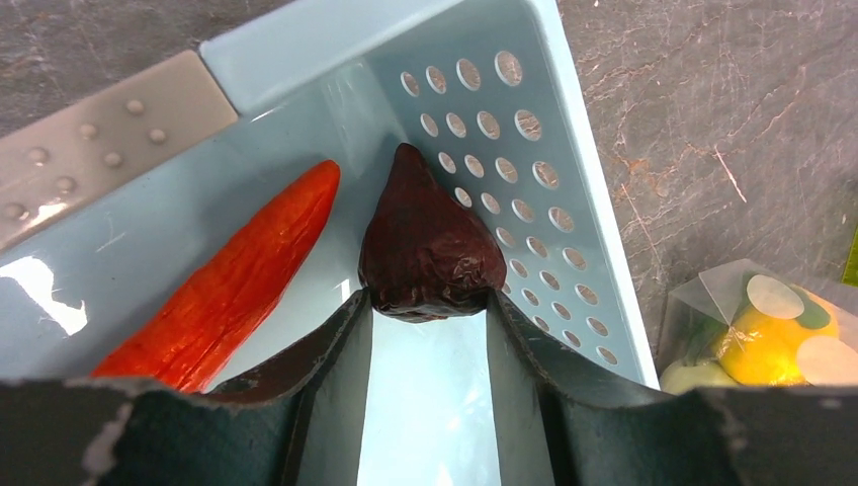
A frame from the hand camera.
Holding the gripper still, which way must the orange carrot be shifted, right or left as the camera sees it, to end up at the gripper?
right

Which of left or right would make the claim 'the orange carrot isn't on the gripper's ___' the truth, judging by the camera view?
right

